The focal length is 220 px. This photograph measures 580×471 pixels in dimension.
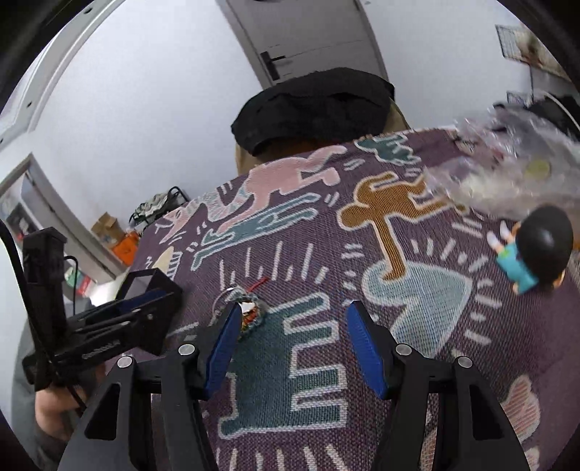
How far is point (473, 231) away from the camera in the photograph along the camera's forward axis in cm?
19.4

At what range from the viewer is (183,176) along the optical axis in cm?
168.9

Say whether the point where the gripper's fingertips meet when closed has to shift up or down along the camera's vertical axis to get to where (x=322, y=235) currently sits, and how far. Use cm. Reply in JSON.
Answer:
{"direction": "up", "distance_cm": 5.4}

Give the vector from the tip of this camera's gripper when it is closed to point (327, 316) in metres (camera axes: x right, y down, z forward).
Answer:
(0.032, 0.029, 0.078)

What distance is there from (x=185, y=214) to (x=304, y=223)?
1.077 feet

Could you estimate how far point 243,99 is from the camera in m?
1.293

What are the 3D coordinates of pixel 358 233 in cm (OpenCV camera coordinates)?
(7.8, -2.0, 26.3)

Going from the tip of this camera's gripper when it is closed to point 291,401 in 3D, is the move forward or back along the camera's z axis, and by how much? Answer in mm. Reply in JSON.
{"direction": "forward", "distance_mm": 33}

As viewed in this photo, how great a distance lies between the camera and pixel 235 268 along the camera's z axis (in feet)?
0.998

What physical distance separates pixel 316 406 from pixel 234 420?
0.082 meters

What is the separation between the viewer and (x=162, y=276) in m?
0.283

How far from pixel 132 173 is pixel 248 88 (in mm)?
1290

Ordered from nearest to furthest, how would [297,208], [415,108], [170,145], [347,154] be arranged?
[297,208] → [347,154] → [415,108] → [170,145]

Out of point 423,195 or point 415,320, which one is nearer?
point 415,320

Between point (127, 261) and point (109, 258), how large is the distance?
274mm

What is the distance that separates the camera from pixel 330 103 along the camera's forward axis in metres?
0.507

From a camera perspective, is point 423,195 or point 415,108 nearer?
point 423,195

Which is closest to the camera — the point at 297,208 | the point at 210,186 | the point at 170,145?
the point at 297,208

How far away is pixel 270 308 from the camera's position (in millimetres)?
239

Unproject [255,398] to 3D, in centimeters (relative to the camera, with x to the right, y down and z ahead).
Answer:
(-3.5, 13.9, 17.3)

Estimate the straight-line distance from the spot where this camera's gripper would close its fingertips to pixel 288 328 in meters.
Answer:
0.095

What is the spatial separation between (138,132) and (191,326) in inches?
74.59

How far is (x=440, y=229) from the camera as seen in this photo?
0.217 m

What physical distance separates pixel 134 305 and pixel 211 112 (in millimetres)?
1629

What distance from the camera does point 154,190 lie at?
5.711 ft

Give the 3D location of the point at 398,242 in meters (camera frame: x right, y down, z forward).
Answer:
(0.117, -0.008, 0.231)

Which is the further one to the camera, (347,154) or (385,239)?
(347,154)
